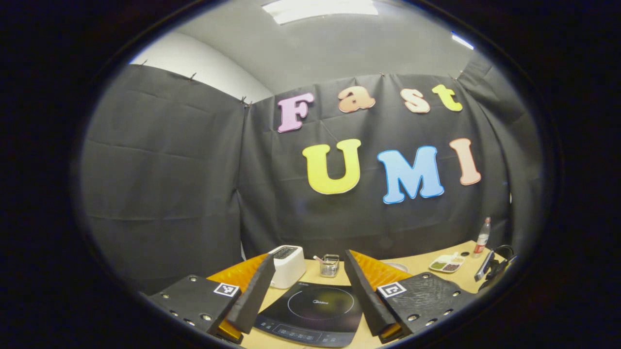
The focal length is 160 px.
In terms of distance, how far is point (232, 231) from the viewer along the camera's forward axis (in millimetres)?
827

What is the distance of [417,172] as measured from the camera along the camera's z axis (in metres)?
0.72

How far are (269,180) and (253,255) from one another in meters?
0.60

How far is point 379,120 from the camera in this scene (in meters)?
0.86

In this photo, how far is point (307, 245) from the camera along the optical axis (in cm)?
84.9

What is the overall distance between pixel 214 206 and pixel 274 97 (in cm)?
118.4

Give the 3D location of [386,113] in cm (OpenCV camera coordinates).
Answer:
(50.7, -48.0, 85.5)

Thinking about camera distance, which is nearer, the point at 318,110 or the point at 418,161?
the point at 418,161

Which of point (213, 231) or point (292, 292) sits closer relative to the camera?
point (292, 292)

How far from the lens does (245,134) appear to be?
1.18 m

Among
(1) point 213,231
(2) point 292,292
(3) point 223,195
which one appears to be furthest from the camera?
(3) point 223,195

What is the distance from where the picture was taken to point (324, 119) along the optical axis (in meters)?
0.99

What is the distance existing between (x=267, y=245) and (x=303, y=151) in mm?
729

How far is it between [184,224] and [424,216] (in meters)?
1.28

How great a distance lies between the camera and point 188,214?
62.4cm

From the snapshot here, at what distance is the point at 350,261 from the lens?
0.12 metres

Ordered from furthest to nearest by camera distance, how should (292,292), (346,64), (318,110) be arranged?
(346,64) > (318,110) > (292,292)

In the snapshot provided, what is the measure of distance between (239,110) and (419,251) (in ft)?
6.28

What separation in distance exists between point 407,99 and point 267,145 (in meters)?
1.11

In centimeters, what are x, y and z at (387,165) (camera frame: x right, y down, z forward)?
(43.6, -7.4, 79.0)

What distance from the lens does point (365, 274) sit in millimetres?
93

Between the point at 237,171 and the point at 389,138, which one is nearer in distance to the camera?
the point at 389,138

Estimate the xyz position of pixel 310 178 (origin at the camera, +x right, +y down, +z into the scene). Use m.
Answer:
(0.004, 0.010, 0.910)
